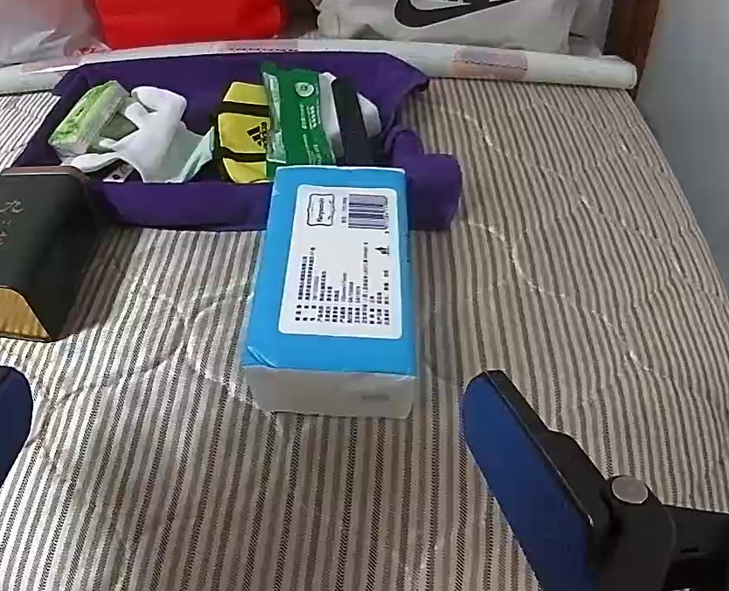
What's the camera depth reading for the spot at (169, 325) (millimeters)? About 343 mm.
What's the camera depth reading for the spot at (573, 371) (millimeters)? About 337 mm.
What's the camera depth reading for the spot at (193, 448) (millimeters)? About 294 mm.
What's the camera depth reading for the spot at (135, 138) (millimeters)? About 404 mm.
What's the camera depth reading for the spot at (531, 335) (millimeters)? About 353 mm.
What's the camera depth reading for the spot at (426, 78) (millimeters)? About 481 mm.
